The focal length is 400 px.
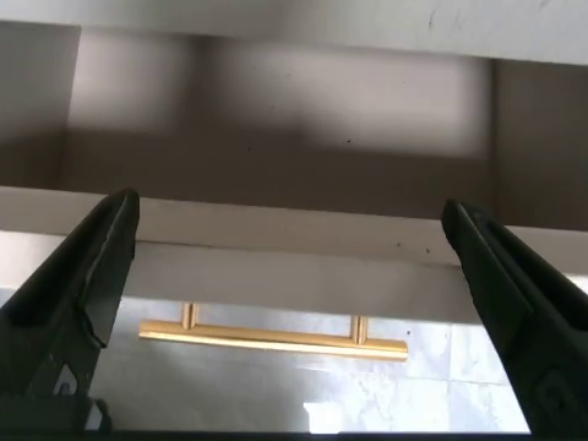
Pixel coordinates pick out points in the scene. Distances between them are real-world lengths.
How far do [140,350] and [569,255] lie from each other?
0.250 m

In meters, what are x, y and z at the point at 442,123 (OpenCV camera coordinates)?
(0.111, -0.073, 0.309)

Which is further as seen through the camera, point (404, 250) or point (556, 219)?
point (556, 219)

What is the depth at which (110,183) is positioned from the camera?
28.6cm

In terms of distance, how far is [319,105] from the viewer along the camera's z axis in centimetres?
30.2

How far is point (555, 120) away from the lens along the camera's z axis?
0.250 metres

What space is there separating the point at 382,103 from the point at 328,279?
21.5 centimetres

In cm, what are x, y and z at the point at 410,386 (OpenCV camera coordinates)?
(8.3, 11.8, 29.0)

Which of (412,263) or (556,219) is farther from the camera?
(556,219)

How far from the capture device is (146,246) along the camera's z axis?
125 mm

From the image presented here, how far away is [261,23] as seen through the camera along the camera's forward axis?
0.114 meters

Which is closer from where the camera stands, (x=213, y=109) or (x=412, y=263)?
(x=412, y=263)

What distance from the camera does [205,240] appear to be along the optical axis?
12.9cm

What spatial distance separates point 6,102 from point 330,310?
0.229 meters

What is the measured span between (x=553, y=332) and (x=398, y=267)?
5.0 cm

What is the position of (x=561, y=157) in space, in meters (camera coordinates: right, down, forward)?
(0.156, -0.037, 0.245)

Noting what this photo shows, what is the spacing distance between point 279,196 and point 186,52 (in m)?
0.132

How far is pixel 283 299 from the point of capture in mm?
129

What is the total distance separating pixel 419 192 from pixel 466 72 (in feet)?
0.334

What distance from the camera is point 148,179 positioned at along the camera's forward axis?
28.6cm

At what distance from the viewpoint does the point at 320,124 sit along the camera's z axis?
30.1 centimetres
